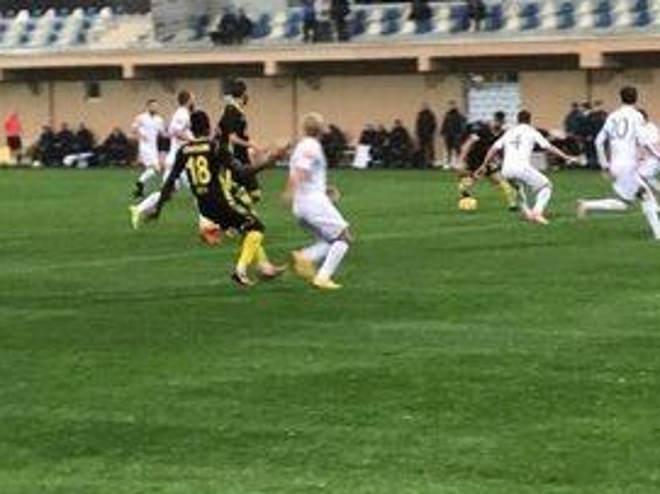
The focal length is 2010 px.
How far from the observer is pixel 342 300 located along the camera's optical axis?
16.8 meters

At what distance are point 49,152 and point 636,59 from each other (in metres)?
18.2

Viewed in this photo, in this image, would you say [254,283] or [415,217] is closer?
[254,283]

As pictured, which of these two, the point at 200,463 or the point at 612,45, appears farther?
the point at 612,45

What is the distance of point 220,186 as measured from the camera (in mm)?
18903

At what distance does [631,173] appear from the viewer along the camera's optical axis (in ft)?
78.7

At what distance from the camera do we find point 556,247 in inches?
887

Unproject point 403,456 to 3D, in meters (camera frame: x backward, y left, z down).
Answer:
(-9.57, -0.35, 1.00)

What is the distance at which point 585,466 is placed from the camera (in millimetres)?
9208

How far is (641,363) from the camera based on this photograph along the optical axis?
41.3ft

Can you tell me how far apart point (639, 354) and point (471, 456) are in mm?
3809

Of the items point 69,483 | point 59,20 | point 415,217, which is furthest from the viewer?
point 59,20

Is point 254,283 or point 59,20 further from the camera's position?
point 59,20

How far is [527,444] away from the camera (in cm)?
982

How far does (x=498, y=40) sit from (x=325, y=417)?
4125cm

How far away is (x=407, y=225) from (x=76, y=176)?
71.7 ft

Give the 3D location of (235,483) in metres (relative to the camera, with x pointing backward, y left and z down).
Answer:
(-9.05, 0.43, 1.06)

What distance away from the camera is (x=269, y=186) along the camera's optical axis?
41539 mm

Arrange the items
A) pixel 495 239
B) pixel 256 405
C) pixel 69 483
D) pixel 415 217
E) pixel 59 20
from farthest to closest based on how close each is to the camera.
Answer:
pixel 59 20, pixel 415 217, pixel 495 239, pixel 256 405, pixel 69 483

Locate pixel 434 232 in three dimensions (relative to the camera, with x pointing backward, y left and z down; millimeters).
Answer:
(-25449, -1328, -185)

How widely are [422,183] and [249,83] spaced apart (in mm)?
17571

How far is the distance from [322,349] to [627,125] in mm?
11315

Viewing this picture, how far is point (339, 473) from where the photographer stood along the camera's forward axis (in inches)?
362
